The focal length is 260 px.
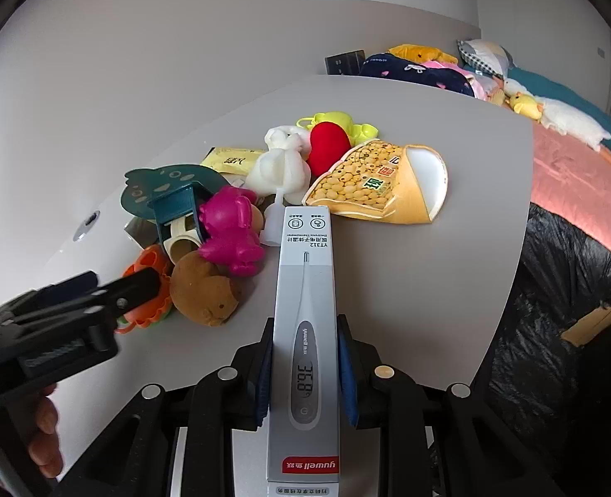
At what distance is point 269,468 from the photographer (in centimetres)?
6.6

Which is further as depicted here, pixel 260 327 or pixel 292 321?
pixel 260 327

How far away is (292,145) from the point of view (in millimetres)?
190

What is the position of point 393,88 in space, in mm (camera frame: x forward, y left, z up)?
(367, -153, 284)

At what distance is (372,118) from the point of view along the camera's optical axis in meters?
0.284

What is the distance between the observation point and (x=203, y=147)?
1.087ft

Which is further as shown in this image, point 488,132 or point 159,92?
point 159,92

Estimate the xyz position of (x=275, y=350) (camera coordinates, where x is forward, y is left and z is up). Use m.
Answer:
(0.096, 0.012, -0.041)

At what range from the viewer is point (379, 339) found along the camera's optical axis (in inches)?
4.70

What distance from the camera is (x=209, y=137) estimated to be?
354 mm

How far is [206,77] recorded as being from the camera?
0.365 m

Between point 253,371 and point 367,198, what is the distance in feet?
0.407

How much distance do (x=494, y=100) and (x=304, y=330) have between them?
146.3cm

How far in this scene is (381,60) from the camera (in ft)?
1.672

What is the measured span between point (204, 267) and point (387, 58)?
686 millimetres

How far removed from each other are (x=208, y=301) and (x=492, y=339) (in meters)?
0.156

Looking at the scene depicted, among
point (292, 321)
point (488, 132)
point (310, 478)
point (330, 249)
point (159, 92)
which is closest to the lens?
point (310, 478)

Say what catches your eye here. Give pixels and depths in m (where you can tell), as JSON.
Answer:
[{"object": "long white thermometer box", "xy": [305, 314], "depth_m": 0.106}, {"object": "yellow bean snack bag", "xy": [383, 187], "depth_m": 0.164}, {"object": "black trash bag", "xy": [576, 314]}, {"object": "bed", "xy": [576, 168]}]
